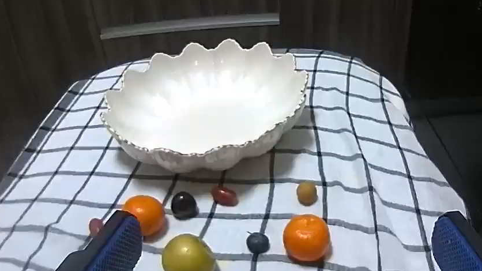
A tight bounding box around the small orange at (305, 237) must grow to also include the yellow-green round fruit at (187, 260). Which side edge has to be pushed outward, the right or left one? Answer in JSON.
Answer: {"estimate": "left"}
A gripper sweeps horizontally across the image from the right edge to the left edge. Which does it pass first, the small orange at (305, 237) or the yellow-green round fruit at (187, 260)? Answer in JSON.
Answer: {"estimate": "the small orange"}
